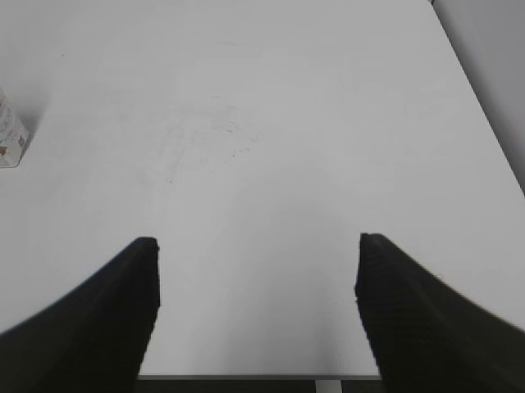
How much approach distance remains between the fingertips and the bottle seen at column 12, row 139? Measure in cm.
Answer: 31.6 cm ahead.
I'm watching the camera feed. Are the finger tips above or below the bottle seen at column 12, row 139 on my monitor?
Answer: In the camera image, the finger tips are below the bottle seen at column 12, row 139.
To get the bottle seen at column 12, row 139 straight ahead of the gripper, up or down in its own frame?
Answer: Move down.
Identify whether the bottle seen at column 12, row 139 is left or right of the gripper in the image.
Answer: My answer: left.
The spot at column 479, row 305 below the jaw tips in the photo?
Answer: Yes.
